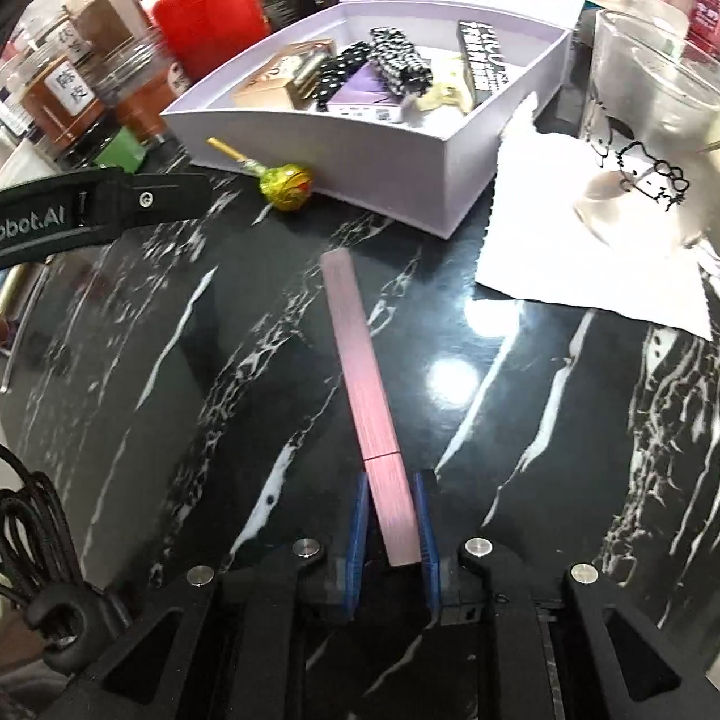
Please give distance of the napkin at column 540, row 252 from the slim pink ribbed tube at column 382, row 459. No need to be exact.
0.12 m
